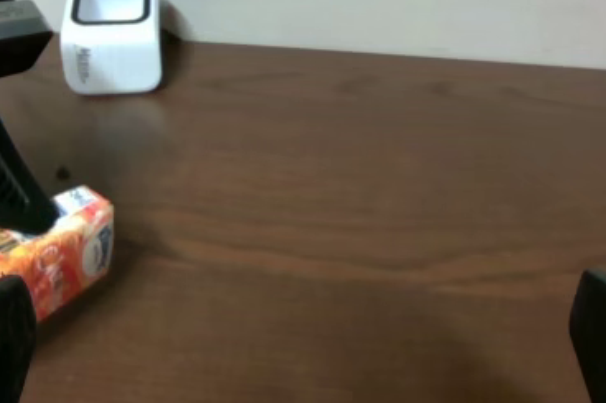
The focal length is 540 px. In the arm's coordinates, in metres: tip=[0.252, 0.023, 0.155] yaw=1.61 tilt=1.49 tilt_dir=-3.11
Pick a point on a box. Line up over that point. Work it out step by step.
Box: pixel (60, 259)
Spot straight below the gripper: below the image
Gap right in the image ≈ -0.110 m
Gap up in the image ≈ 0.122 m
Image right, in the arm's axes = (cos(yaw), sin(yaw)) = (cos(1.61), sin(1.61)) = (-0.039, 0.999)
Image up, in the arm's axes = (-sin(yaw), cos(yaw)) = (-0.999, -0.039)
Move = gap right × image right + gap up × image up = -0.110 × (-0.039, 0.999) + 0.122 × (-0.999, -0.039) = (-0.118, -0.115) m
Goal = tip + move = (0.252, 0.023) + (-0.118, -0.115) = (0.134, -0.092) m
Length of the move = √((-0.118)² + (-0.115)²) = 0.165 m
Already lined up (within 0.02 m)? 0.165 ≥ 0.02, so no
